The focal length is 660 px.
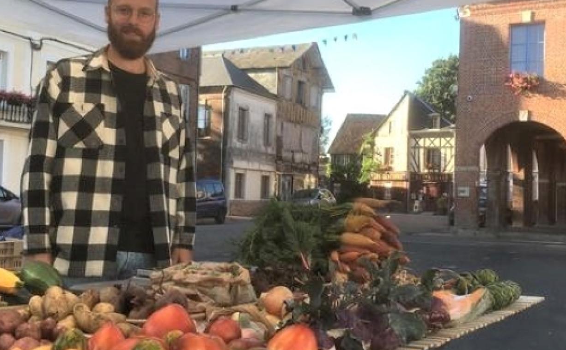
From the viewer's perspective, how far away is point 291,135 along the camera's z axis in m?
44.9

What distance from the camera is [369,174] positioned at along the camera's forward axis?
181 feet

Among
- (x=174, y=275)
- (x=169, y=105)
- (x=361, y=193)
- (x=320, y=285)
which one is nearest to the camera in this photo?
(x=320, y=285)

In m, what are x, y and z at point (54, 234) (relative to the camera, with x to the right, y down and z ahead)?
(-1.01, 0.26, 2.92)

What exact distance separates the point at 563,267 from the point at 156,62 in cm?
2174

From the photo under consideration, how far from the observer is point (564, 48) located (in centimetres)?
2409

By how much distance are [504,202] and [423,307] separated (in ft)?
82.7

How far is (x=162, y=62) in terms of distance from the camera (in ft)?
103

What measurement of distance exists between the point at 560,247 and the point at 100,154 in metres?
19.7

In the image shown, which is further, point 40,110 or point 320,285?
point 40,110

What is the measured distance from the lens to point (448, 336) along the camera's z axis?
2.71m

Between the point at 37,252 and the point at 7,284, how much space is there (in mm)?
337

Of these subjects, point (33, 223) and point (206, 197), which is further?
point (206, 197)

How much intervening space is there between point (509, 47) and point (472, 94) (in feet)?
7.18

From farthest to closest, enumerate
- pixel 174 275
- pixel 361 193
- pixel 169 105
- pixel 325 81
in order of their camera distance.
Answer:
pixel 325 81 > pixel 361 193 > pixel 169 105 > pixel 174 275

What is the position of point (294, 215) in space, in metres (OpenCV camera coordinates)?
(0.06, 0.23, 3.70)

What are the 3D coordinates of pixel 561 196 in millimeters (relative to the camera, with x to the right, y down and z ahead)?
(13531, 1056, 32115)

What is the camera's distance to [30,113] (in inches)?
927

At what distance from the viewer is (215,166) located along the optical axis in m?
37.0

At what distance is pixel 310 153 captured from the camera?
47400 mm

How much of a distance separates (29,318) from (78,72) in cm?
127

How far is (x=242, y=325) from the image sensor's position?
210 cm
